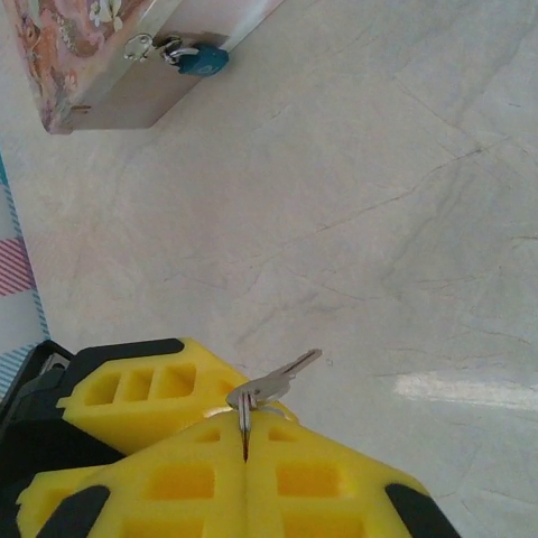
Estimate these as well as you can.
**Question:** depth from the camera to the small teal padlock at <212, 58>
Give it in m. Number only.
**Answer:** 0.274

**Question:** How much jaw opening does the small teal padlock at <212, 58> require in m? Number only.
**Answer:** 0.020

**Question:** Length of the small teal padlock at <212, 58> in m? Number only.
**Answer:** 0.030

